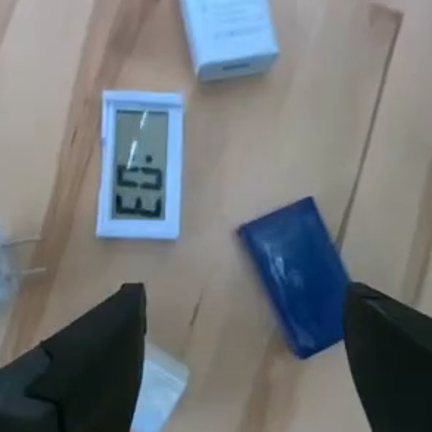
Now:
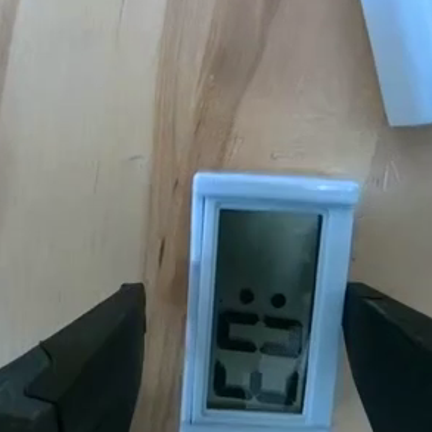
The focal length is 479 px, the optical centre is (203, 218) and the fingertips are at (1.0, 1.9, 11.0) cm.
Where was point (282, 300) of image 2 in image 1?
[150, 158]
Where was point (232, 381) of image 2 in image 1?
[125, 204]
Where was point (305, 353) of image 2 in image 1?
[164, 187]
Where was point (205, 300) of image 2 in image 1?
[109, 159]
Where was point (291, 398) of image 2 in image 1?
[158, 214]
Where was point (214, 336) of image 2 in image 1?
[115, 179]
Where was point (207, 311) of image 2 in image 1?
[110, 165]
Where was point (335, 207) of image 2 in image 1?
[174, 107]
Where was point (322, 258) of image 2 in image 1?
[169, 135]
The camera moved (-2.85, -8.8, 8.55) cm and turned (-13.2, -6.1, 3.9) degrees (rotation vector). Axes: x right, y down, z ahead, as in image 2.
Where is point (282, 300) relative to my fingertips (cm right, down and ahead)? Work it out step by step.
In image 1: (150, 158)
Lens distortion: small
With the camera's turn undone = (150, 158) rotated by (13.2, 6.1, -3.9) degrees = (192, 44)
Disparity in y = 44 - 300 = -256 px
Pixels from centre = 44 - 218 = -174 px
Depth = (focal length * move down - pixels from centre * move ahead) / disparity = (479 * (-8.8) - (-174) * 8.55) / (-256) = (-4215.2 - (-1487.7)) / (-256) = -2727.5 / (-256) = 10.7 cm
Right of the camera = (x - centre x) * depth / focal length = (282 - 203) * 10.7 / 479 = 1.8 cm
Down from the camera = (y - centre y) * depth / focal length = (300 - 218) * 10.7 / 479 = 1.8 cm
From the fingertips = (right, down, depth) - fingertips = (1.8, 1.8, 10.7) - (1.0, 1.9, 11.0) = (0.8, -0.1, -0.3) cm
Between the fingers? yes
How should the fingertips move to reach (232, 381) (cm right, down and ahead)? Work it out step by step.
In image 1: (125, 204)
Lens distortion: small
With the camera's turn undone = (125, 204) rotated by (13.2, 6.1, -3.9) degrees = (171, 95)
Disparity in y = 95 - 381 = -286 px
Pixels from centre = 95 - 218 = -123 px
Depth = (focal length * move down - pixels from centre * move ahead) / disparity = (479 * (-8.8) - (-123) * 8.55) / (-286) = (-4215.2 - (-1051.65)) / (-286) = -3163.55 / (-286) = 11.1 cm
Right of the camera = (x - centre x) * depth / focal length = (232 - 203) * 11.1 / 479 = 0.7 cm
Down from the camera = (y - centre y) * depth / focal length = (381 - 218) * 11.1 / 479 = 3.8 cm
From the fingertips = (right, down, depth) - fingertips = (0.7, 3.8, 11.1) - (1.0, 1.9, 11.0) = (-0.3, 1.9, 0.1) cm
Between the fingers? no
